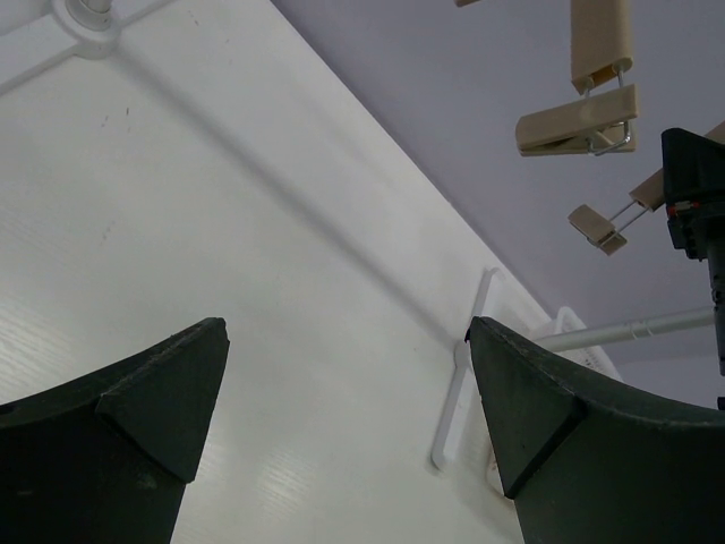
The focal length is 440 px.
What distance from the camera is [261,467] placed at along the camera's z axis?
43.6cm

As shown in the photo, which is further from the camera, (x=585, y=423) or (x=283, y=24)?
(x=283, y=24)

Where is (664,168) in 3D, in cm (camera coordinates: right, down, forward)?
(23.5, -8.6, 34.4)

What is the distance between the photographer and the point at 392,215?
2.170 ft

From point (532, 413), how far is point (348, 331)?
1.507 ft

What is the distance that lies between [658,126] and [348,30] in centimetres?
42.7

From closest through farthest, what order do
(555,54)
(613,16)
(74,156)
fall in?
(613,16), (74,156), (555,54)

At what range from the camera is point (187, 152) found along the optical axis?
0.462m

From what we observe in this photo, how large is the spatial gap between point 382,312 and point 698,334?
656 mm

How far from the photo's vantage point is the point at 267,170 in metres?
0.526

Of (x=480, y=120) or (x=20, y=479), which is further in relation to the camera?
(x=480, y=120)

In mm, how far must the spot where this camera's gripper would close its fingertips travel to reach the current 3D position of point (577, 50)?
211

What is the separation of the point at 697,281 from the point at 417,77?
578 mm

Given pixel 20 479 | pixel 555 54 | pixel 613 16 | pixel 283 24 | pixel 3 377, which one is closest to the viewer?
pixel 20 479

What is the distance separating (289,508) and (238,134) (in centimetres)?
41.0

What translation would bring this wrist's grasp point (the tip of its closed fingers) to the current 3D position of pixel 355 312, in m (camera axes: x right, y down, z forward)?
(-0.008, 0.027, 0.418)

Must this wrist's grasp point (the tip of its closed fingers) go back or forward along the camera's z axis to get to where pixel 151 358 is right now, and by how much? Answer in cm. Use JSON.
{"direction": "back", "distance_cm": 4.5}

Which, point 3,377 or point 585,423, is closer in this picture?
point 585,423

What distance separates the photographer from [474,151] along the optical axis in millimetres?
692

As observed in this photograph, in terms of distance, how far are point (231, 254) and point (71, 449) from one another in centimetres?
41.2

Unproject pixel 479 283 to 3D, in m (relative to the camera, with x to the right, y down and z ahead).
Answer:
(0.200, 0.010, 0.777)

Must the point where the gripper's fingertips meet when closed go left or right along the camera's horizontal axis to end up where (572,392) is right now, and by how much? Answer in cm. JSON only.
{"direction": "right", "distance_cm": 4.4}

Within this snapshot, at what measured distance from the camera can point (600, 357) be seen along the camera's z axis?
0.823 m

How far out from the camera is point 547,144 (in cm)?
23.5

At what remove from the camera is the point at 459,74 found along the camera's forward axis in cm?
60.4

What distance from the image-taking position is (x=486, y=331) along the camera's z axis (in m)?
0.133

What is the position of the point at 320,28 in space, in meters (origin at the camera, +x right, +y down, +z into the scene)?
(-0.064, -0.351, 0.619)
